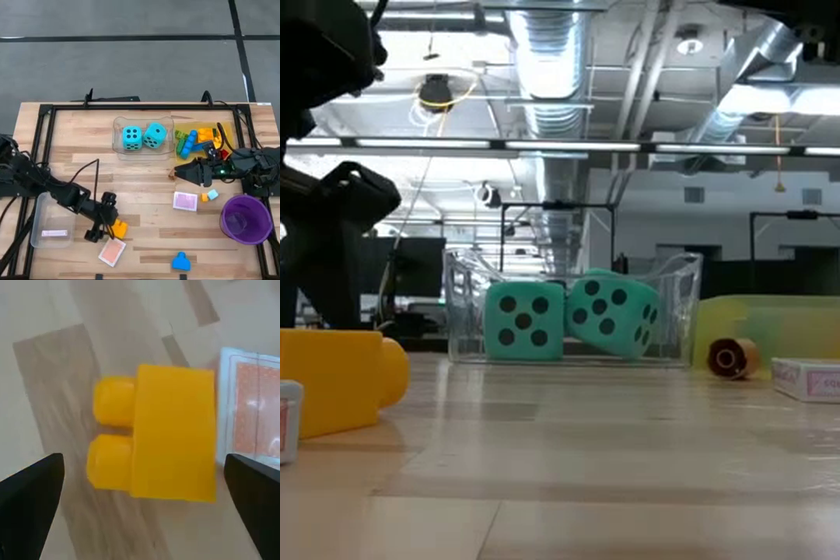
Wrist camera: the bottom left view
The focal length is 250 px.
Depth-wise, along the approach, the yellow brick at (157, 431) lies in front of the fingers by 0.014 m.
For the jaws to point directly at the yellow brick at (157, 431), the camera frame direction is up.
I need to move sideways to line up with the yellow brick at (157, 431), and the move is 0.005 m right.
